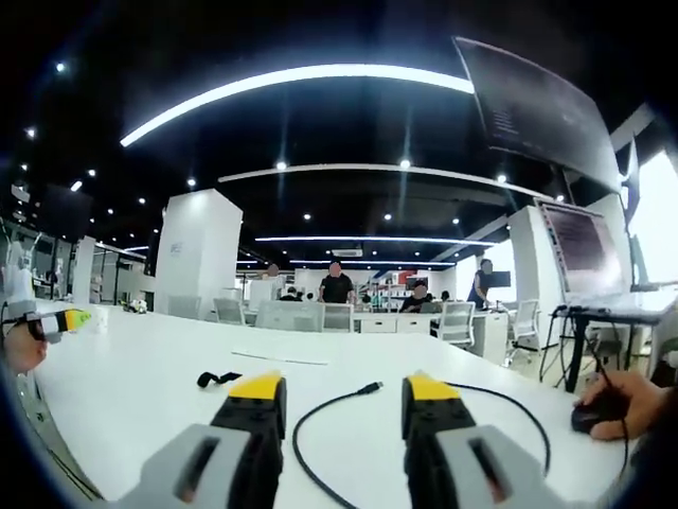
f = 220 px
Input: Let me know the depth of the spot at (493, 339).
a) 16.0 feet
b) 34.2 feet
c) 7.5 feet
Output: c
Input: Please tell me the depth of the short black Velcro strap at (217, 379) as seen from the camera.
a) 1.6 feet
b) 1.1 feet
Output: b
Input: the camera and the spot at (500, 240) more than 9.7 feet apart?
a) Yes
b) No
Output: a
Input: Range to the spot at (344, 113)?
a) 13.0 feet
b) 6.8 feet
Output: b
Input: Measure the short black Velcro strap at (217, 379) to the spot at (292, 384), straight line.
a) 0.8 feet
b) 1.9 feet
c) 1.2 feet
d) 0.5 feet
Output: d
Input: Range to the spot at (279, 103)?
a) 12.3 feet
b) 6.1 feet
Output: b
